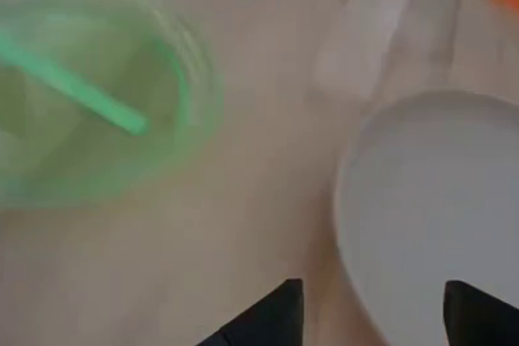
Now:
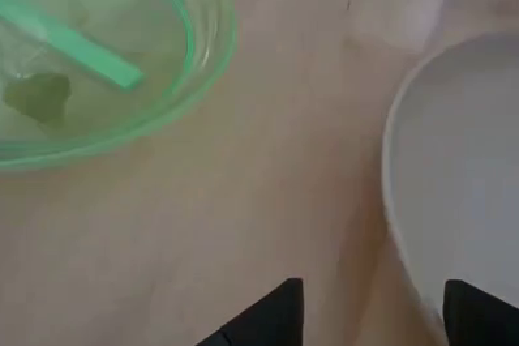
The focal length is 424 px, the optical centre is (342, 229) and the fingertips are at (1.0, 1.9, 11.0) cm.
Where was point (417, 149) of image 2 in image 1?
[362, 185]
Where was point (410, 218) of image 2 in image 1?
[354, 244]
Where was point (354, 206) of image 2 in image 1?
[311, 234]
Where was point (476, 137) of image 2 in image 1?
[409, 174]
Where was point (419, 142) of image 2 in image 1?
[364, 180]
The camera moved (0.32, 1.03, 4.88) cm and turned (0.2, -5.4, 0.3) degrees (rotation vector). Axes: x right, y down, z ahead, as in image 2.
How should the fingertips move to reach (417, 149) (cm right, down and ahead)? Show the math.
Match in image 1: (362, 185)
Lens distortion: small
Corrected for the turn = (362, 185) rotated by (-0.2, 5.4, -0.3) degrees = (402, 186)
Parallax in y = 186 - 149 = 37 px
Pixels from centre = 186 - 229 = -43 px
Depth = (focal length · move down - pixels from centre · move ahead) / parallax = (424 · 1.03 - (-43) · 4.88) / 37 = (436.72 - (-209.84)) / 37 = 646.56 / 37 = 17.5 cm
Right of the camera = (x - centre x) · depth / focal length = (417 - 342) · 17.5 / 424 = 3.1 cm
Down from the camera = (y - centre y) · depth / focal length = (149 - 229) · 17.5 / 424 = -3.3 cm
From the fingertips = (right, down, depth) - fingertips = (3.1, -3.3, 17.5) - (1.0, 1.9, 11.0) = (2.1, -5.2, 6.5) cm
Between the fingers? no
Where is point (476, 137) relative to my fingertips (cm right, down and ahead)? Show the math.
Match in image 1: (409, 174)
Lens distortion: small
Corrected for the turn = (409, 174) rotated by (-0.2, 5.4, -0.3) degrees = (450, 174)
Parallax in y = 174 - 137 = 37 px
Pixels from centre = 174 - 229 = -55 px
Depth = (focal length · move down - pixels from centre · move ahead) / parallax = (424 · 1.03 - (-55) · 4.88) / 37 = (436.72 - (-268.4)) / 37 = 705.12 / 37 = 19.1 cm
Right of the camera = (x - centre x) · depth / focal length = (476 - 342) · 19.1 / 424 = 6.0 cm
Down from the camera = (y - centre y) · depth / focal length = (137 - 229) · 19.1 / 424 = -4.1 cm
From the fingertips = (right, down, depth) - fingertips = (6.0, -4.1, 19.1) - (1.0, 1.9, 11.0) = (5.0, -6.0, 8.1) cm
Between the fingers? no
